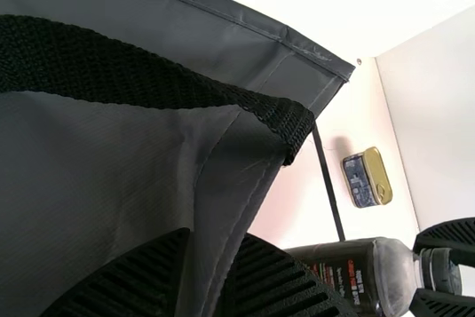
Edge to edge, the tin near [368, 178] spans 6.7 cm.
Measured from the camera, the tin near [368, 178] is 55.0 cm away.
